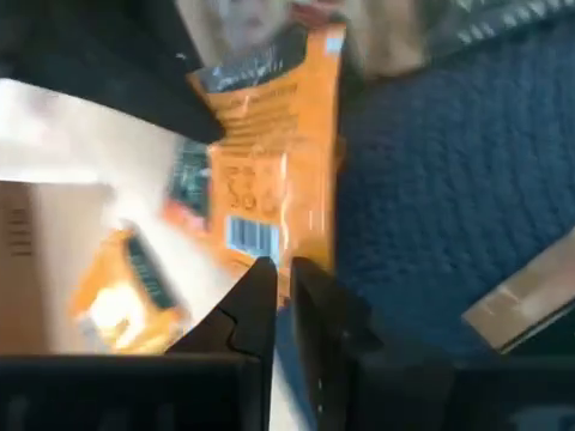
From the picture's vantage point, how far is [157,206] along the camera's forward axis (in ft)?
0.613

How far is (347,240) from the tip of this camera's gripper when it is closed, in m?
0.035

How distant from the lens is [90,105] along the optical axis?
21.8cm

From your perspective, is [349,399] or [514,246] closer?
[349,399]

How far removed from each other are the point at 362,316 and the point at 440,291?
55mm

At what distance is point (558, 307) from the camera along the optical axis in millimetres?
105

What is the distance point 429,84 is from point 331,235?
0.181 feet

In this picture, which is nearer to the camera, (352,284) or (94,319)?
(352,284)

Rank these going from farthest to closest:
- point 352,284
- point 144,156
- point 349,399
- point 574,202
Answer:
point 144,156 > point 352,284 > point 574,202 > point 349,399

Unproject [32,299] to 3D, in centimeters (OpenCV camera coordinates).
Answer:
(-16.0, 5.3, 23.0)

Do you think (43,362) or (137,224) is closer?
(43,362)

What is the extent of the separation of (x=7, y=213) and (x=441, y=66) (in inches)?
9.93

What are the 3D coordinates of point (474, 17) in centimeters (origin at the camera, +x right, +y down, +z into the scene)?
(5.2, -5.6, 11.5)

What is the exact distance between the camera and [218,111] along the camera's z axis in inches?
5.48

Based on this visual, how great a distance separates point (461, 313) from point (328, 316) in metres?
0.060

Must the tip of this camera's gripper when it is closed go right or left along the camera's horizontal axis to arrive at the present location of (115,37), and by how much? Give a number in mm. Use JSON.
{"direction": "left", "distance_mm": 51}

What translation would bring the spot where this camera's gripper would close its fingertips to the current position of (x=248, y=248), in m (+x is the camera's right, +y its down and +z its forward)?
(-0.013, -0.008, 0.022)

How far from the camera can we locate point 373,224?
0.131 metres

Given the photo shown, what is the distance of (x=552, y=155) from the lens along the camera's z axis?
107 millimetres

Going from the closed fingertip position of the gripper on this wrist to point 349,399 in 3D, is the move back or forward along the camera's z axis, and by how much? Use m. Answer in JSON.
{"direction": "back", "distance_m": 0.042}

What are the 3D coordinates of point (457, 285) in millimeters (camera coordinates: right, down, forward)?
(49, 20, 118)

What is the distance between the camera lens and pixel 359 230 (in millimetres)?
133

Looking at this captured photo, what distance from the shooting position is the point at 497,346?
0.112m

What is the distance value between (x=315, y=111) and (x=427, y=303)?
0.218 feet

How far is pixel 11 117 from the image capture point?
0.274 m

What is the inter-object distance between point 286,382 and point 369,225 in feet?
0.224

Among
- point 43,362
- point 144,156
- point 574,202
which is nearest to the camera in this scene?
point 43,362
